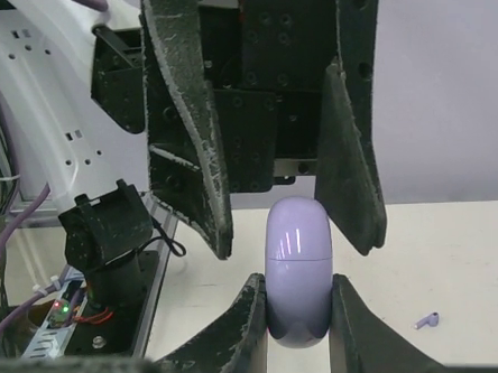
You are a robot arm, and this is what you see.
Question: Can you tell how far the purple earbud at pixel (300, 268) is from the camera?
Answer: About 12.0 cm.

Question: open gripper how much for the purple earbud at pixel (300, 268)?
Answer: About 1.9 cm.

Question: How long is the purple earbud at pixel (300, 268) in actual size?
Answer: About 4.5 cm.

